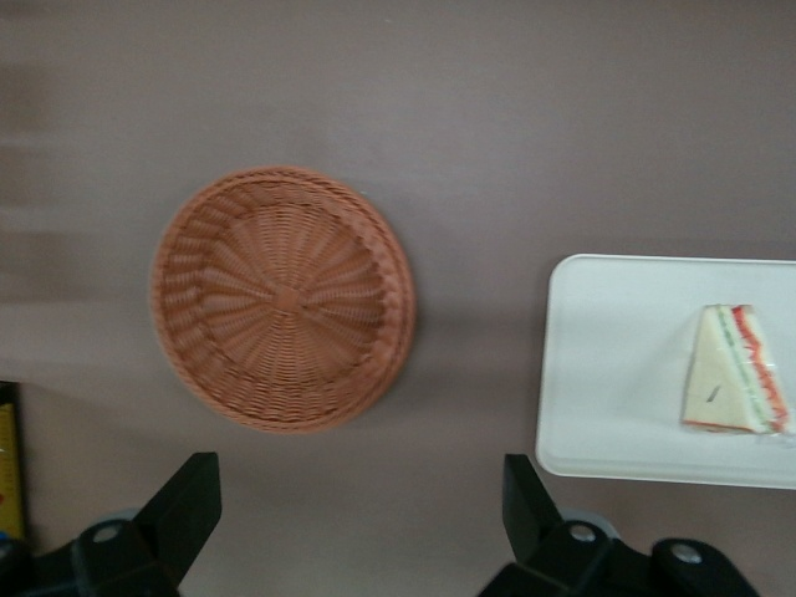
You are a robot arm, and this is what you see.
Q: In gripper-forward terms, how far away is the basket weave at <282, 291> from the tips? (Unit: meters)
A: About 0.400 m.
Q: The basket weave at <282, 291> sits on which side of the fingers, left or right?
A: Left, no doubt.
